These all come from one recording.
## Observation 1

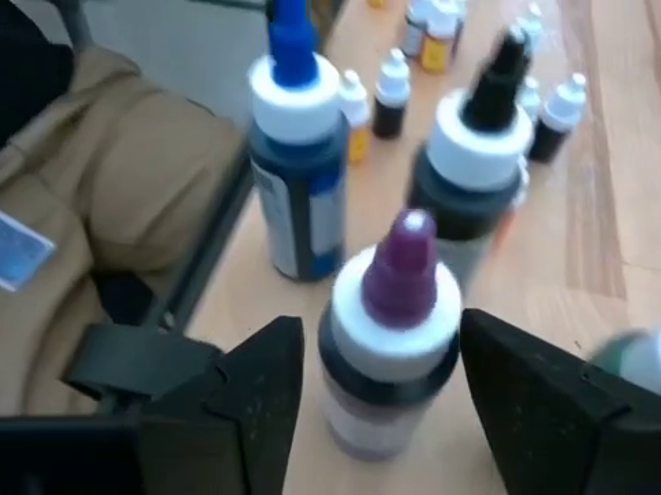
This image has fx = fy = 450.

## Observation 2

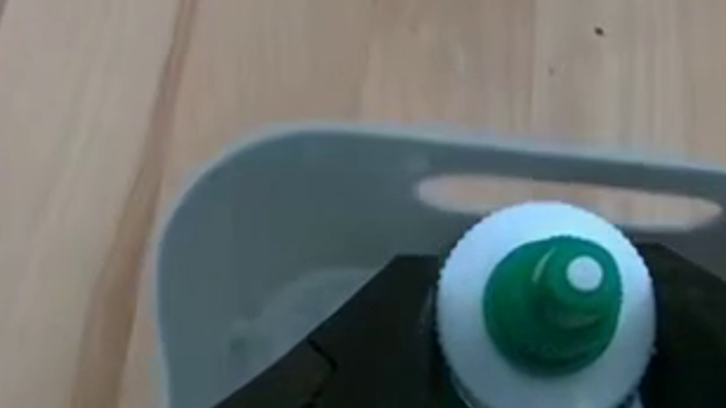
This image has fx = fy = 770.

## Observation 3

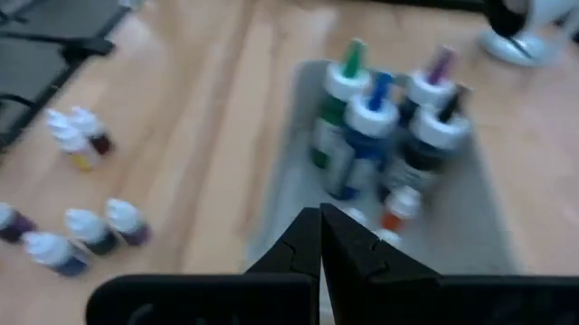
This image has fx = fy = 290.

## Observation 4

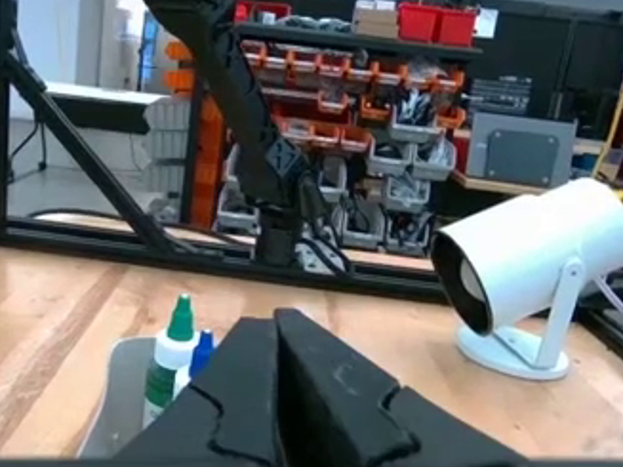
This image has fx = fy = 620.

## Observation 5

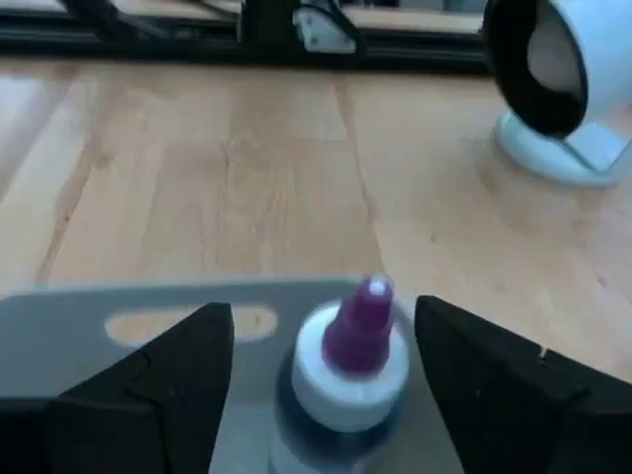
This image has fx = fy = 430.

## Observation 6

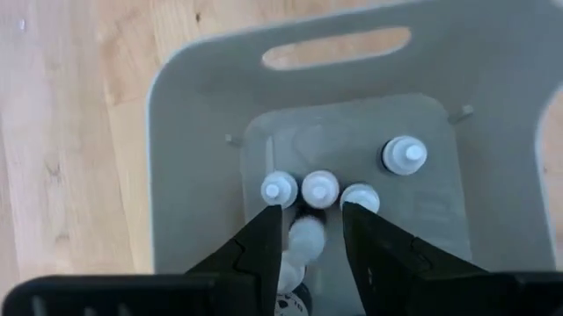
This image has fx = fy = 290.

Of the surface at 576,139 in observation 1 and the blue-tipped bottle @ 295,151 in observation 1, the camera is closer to the blue-tipped bottle @ 295,151 in observation 1.
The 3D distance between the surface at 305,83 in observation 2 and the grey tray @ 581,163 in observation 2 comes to 100 mm.
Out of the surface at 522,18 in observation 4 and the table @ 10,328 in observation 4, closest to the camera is the table @ 10,328 in observation 4.
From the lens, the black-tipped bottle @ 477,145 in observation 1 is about 120 mm away.
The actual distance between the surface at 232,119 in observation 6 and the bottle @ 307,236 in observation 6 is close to 75 mm.
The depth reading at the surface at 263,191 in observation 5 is 286 mm.
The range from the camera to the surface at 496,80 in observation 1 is 111 mm.
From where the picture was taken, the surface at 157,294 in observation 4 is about 656 mm away.
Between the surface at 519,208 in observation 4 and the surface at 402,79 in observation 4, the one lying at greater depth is the surface at 402,79 in observation 4.
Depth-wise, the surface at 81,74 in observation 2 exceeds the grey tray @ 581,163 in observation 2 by 80 mm.
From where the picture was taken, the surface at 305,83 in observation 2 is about 205 mm away.
